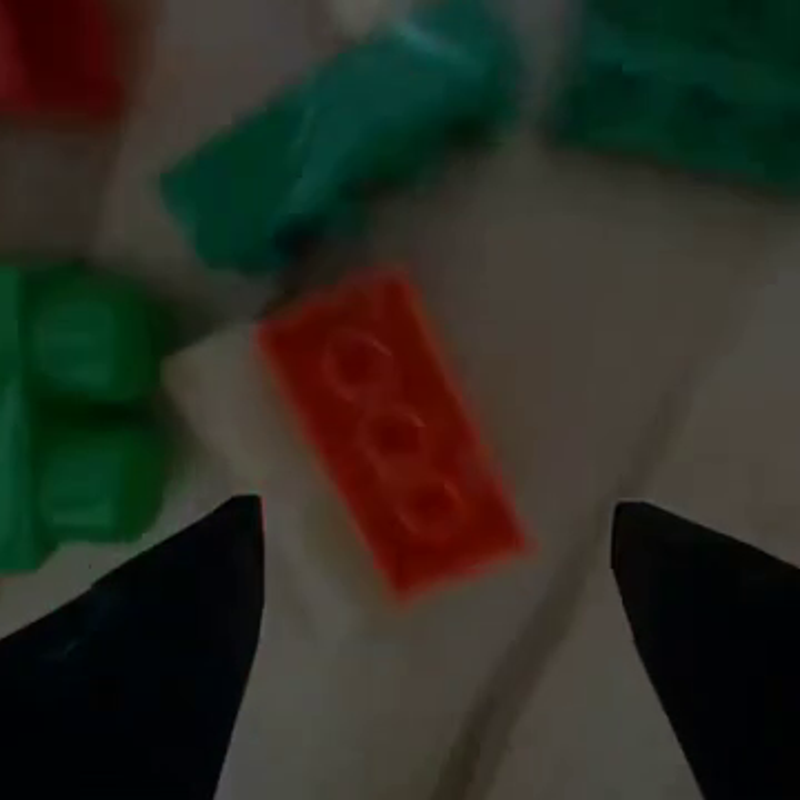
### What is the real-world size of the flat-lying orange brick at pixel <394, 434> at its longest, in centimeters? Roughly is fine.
6 cm or so.

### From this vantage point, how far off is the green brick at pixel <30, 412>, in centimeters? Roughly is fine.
Depth: 13 cm.

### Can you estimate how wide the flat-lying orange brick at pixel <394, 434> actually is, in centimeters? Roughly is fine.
Somewhere near 3 cm.

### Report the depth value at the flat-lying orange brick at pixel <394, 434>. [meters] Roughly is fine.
Around 0.14 m.

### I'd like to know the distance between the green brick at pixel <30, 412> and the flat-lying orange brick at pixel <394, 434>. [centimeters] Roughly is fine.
~7 cm

